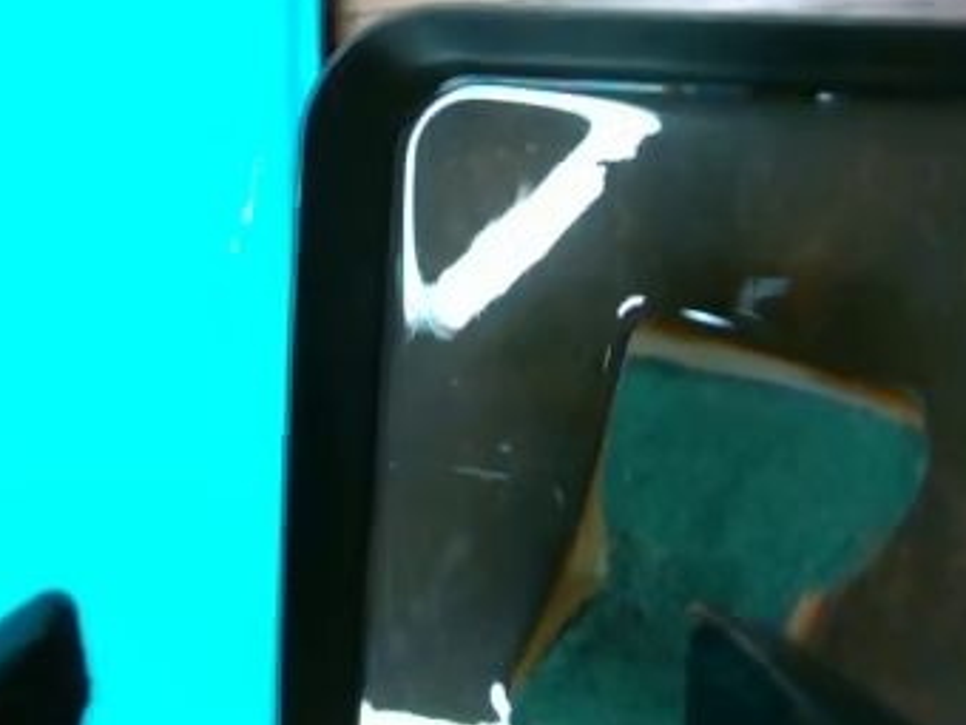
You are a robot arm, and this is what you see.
- Tell me how far into the scene the sponge near (745,493) sits, measured from the camera.
A) 6.7 inches
B) 15.0 inches
C) 10.0 inches
D) 4.5 inches
- A) 6.7 inches
- In this picture, the sponge near (745,493) is left of the gripper or right?
A) right
B) left
- A) right
